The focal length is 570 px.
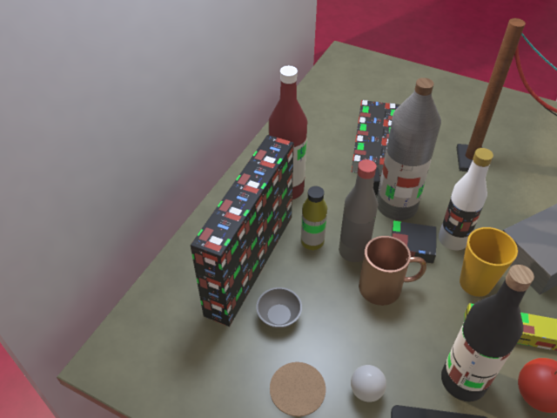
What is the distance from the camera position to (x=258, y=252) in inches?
40.94

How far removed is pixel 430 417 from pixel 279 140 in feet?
1.735

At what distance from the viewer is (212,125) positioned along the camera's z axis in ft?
4.226

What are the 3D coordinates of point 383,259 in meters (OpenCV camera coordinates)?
(0.196, 0.095, 1.065)

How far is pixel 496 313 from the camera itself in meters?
0.767

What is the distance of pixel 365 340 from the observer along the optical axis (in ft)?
3.262

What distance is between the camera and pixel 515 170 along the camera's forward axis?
128.0 cm

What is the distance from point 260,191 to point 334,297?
0.258 m

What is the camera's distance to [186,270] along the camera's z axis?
1.096 m

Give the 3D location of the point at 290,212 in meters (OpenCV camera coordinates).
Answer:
(0.024, 0.006, 1.158)

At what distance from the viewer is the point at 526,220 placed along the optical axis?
1097 mm

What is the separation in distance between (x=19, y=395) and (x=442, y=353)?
132.0cm

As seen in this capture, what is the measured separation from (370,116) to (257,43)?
319 mm

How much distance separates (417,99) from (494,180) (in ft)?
1.247

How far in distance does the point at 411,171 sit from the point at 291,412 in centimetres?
48.7

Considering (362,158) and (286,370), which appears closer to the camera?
(286,370)

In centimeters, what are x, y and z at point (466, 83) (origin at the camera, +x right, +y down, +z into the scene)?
(49.5, -33.2, 150.0)

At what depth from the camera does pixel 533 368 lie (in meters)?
0.887

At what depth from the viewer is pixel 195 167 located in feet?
4.207
